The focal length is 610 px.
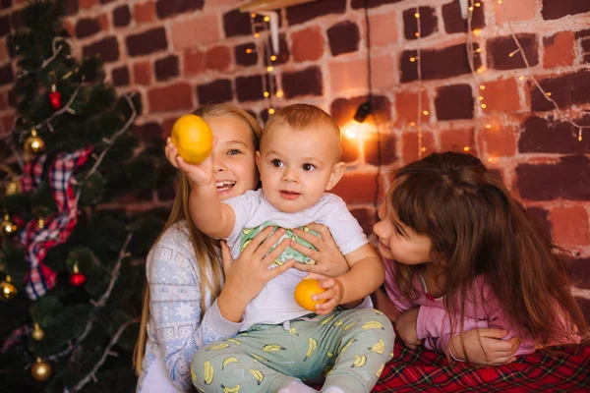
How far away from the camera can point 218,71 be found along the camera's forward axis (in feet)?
8.02

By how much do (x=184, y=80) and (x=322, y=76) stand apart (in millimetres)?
684

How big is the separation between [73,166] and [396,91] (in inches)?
46.0

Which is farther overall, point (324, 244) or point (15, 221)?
point (15, 221)

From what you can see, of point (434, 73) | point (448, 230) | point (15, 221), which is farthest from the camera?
point (15, 221)

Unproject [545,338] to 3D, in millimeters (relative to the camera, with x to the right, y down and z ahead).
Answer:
(608, 345, 1492)

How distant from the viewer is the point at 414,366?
1.50 m

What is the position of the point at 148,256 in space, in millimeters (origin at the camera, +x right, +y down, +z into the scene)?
(-388, 161, 1635)

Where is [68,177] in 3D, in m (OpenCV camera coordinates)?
(-0.81, -0.07, 2.20)

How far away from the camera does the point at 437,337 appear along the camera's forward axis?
5.24 feet

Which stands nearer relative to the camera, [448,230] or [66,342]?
[448,230]

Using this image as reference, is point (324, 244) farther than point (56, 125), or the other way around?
point (56, 125)

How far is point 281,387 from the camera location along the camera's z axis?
49.6 inches

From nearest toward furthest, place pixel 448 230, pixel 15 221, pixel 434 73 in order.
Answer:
pixel 448 230 < pixel 434 73 < pixel 15 221

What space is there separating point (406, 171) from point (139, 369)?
92 cm

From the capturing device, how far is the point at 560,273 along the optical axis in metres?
1.52

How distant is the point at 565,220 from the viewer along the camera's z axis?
69.7 inches

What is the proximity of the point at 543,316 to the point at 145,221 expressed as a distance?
1.49m

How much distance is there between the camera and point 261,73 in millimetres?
2314

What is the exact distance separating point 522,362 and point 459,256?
33cm

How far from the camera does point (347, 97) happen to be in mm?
2100

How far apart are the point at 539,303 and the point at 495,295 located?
0.10 m

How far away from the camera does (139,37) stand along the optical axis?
2648mm
